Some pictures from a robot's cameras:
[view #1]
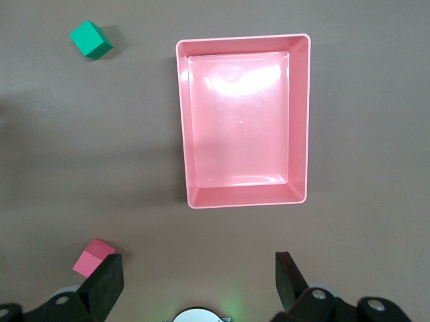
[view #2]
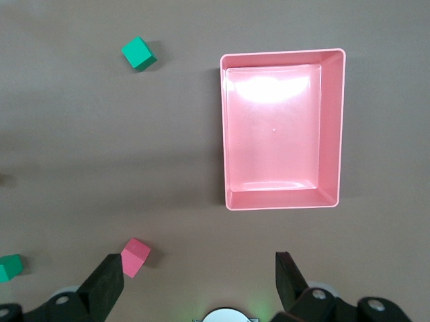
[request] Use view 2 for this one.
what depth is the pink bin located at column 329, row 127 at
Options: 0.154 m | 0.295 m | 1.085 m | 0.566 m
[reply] 0.566 m
